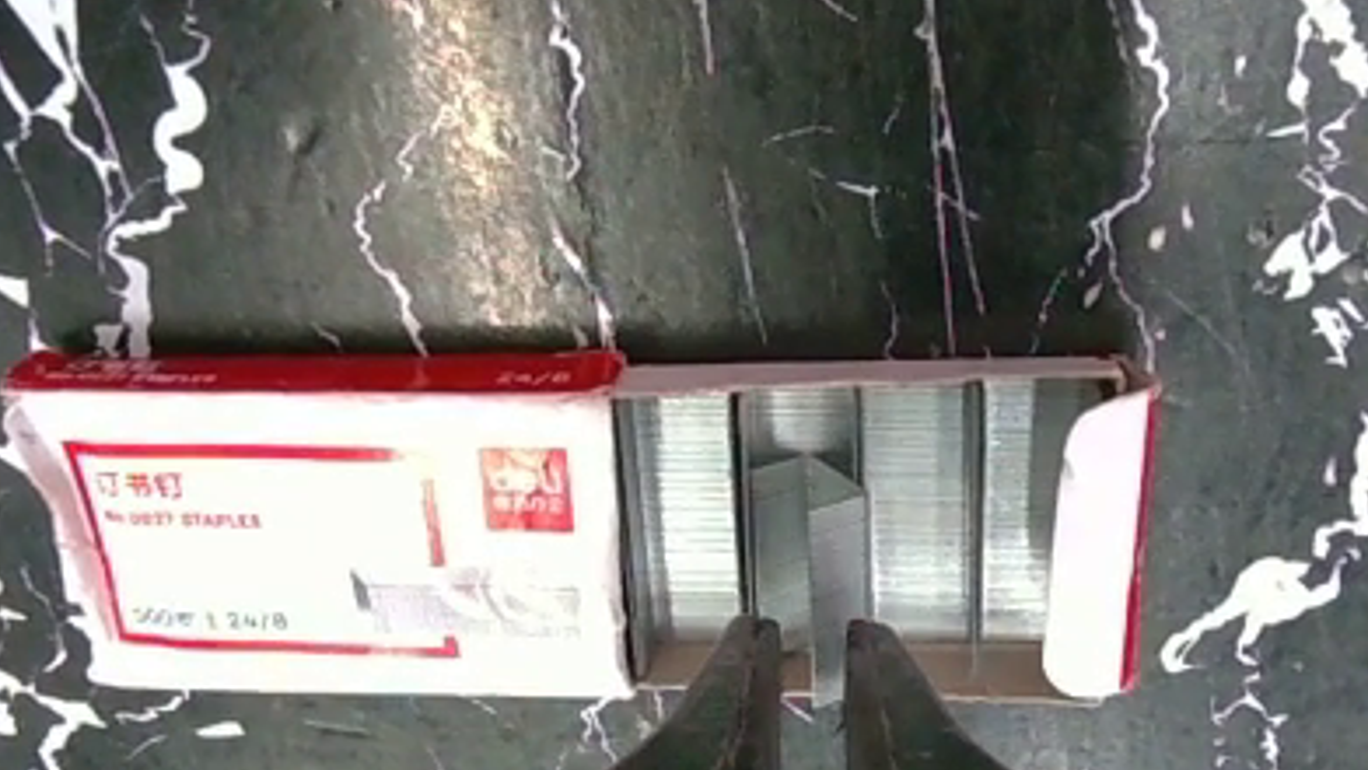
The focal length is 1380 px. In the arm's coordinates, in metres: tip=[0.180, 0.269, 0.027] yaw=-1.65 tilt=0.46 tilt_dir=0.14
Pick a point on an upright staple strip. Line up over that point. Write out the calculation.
Upright staple strip: at (813, 551)
Where the gripper would land: (830, 603)
Error right in the image ≈ -0.002 m
Error up in the image ≈ 0.007 m
Image right, in the arm's axes = (cos(yaw), sin(yaw)) = (cos(-1.65), sin(-1.65)) = (-0.079, -0.997)
Image up, in the arm's axes = (-sin(yaw), cos(yaw)) = (0.997, -0.079)
Move = error right × image right + error up × image up = -0.002 × (-0.079, -0.997) + 0.007 × (0.997, -0.079) = (0.007, 0.001) m
New position = tip + move = (0.180, 0.269) + (0.007, 0.001) = (0.187, 0.270) m
Distance to move = √(0.007² + 0.001²) = 0.007 m
Lined up to begin with (within 0.02 m)? 0.007 < 0.02, so yes
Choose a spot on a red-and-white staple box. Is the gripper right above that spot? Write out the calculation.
Red-and-white staple box: at (579, 526)
Where the gripper would land: (830, 603)
Error right in the image ≈ -0.027 m
Error up in the image ≈ 0.012 m
Image right, in the arm's axes = (cos(yaw), sin(yaw)) = (cos(-1.65), sin(-1.65)) = (-0.079, -0.997)
Image up, in the arm's axes = (-sin(yaw), cos(yaw)) = (0.997, -0.079)
Move = error right × image right + error up × image up = -0.027 × (-0.079, -0.997) + 0.012 × (0.997, -0.079) = (0.014, 0.026) m
New position = tip + move = (0.180, 0.269) + (0.014, 0.026) = (0.194, 0.295) m
Distance to move = √(0.014² + 0.026²) = 0.030 m
Lined up (within 0.02 m)? 0.030 ≥ 0.02, so no
